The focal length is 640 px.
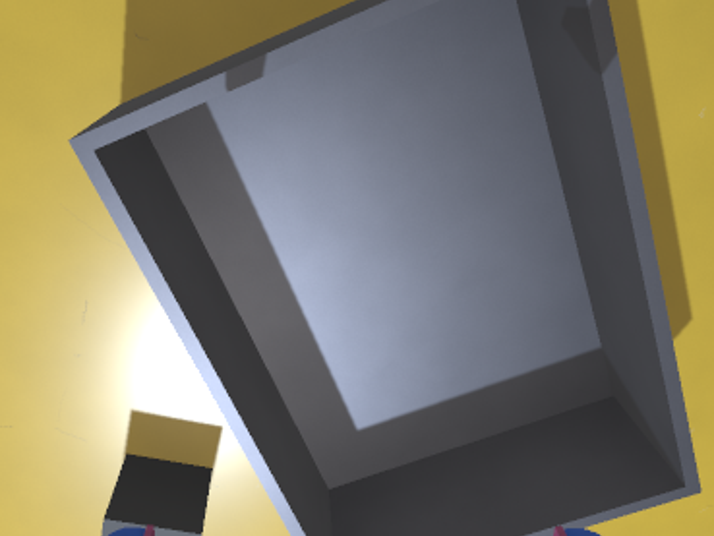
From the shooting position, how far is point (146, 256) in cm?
18.2

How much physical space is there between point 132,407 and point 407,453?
12.2 centimetres

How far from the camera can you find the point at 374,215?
243 mm

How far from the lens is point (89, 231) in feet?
0.777

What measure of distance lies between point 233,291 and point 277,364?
0.038 m

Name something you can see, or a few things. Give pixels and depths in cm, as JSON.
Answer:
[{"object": "block", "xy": [169, 509], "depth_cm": 25.7}, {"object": "bin", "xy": [418, 264], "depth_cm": 25.2}]

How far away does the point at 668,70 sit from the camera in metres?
0.235

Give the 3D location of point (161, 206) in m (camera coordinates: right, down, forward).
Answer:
(-0.064, -0.020, 0.207)

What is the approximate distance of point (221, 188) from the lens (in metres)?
0.232

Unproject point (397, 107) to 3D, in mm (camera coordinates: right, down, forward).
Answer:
(14, -56, 228)

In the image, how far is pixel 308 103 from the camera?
22.4 centimetres

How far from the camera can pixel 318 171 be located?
23.4 centimetres

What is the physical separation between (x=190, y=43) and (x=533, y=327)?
0.559 ft

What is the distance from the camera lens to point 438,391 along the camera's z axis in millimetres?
277
